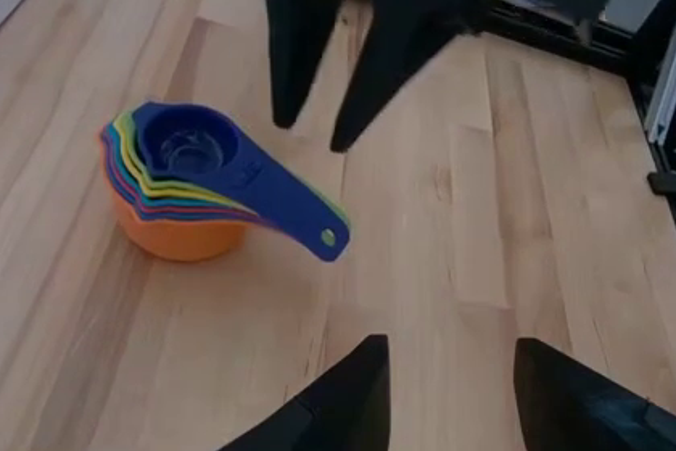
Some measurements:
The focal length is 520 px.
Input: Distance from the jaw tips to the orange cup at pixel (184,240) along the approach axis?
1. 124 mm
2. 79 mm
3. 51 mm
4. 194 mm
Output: 4
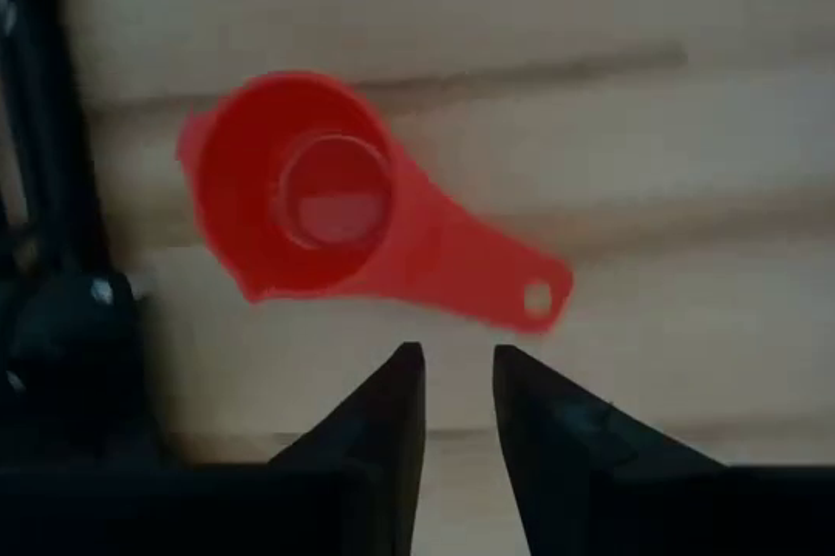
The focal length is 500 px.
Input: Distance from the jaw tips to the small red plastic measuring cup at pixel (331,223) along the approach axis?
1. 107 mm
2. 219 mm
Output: 1
